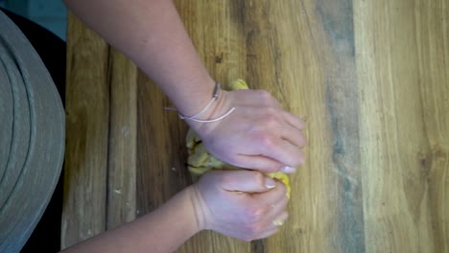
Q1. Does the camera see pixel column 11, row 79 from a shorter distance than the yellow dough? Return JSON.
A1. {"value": true}

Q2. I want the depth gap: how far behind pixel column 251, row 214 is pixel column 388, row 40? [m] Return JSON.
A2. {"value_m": 0.114}

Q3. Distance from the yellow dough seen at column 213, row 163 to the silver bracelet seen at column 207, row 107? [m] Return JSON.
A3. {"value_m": 0.090}

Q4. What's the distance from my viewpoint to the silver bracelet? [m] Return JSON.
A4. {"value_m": 0.603}

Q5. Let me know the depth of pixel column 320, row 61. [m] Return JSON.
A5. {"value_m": 0.734}

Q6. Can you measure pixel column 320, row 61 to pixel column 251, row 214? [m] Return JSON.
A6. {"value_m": 0.239}

